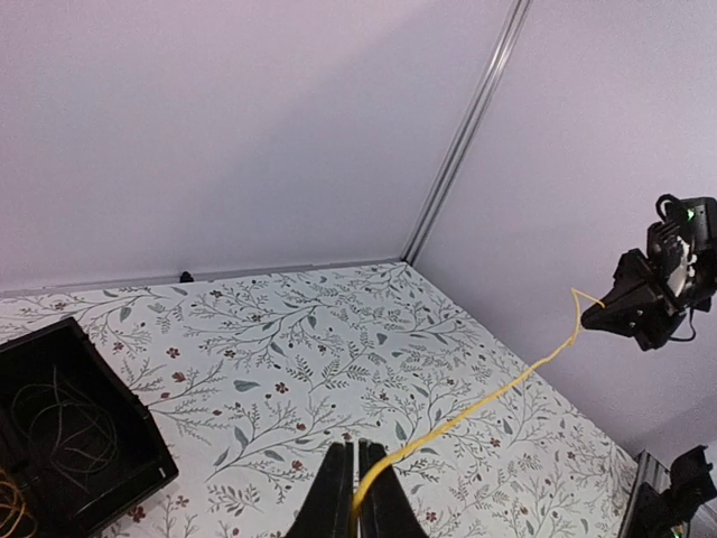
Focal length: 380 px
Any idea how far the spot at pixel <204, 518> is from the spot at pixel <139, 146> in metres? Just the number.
0.437
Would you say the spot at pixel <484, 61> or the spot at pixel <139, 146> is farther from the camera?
spot at pixel <484, 61>
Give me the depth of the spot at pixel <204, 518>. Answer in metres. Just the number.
0.274
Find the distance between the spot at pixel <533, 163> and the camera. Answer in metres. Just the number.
0.732
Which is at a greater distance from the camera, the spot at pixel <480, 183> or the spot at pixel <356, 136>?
spot at pixel <480, 183>
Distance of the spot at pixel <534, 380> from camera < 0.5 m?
no
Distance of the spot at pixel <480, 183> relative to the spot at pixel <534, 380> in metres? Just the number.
0.448
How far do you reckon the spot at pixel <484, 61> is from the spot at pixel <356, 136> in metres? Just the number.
0.373
